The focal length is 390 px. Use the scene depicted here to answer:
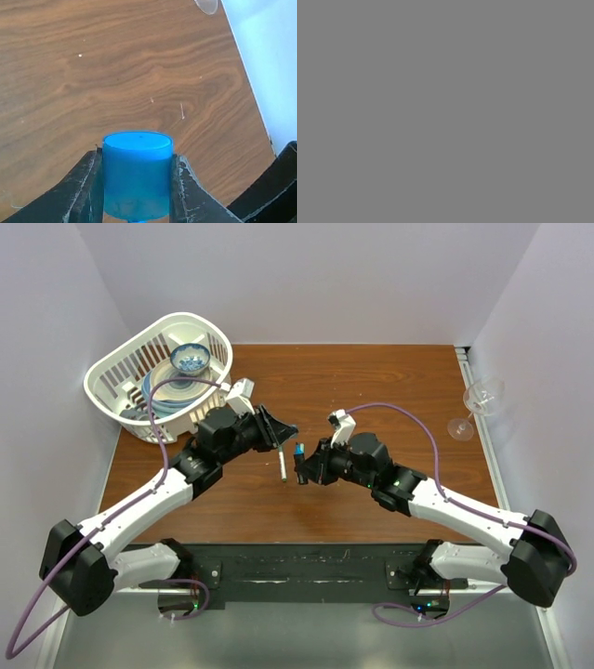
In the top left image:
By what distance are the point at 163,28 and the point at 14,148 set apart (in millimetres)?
295

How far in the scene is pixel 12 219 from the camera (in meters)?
0.087

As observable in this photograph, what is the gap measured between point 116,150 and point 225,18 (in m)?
0.621

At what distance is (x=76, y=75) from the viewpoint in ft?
1.405

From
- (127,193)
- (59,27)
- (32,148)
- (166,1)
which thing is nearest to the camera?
(127,193)

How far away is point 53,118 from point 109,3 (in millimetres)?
179

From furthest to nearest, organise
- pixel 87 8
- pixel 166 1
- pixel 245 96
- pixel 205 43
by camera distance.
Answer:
pixel 245 96 → pixel 205 43 → pixel 166 1 → pixel 87 8

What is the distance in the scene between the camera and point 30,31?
397 mm

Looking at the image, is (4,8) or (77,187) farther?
(4,8)

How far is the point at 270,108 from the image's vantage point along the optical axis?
77.2 cm

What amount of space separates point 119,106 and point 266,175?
28.0cm

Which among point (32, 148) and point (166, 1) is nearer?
point (32, 148)

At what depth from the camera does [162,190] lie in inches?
5.55

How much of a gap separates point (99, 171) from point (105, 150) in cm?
1.2

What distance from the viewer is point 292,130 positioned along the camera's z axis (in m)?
0.756

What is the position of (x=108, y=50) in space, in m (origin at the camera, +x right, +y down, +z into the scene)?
(-0.049, -0.074, 0.471)

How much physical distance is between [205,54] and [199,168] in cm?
19.2

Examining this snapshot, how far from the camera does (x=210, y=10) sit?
2.203ft

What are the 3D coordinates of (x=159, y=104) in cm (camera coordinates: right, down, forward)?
(1.5, -1.0, 51.9)

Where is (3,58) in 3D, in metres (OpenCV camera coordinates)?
(-0.138, -0.050, 0.369)

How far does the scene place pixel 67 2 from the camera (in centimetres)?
44.1

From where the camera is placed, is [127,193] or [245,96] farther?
[245,96]

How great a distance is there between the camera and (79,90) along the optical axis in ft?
1.402
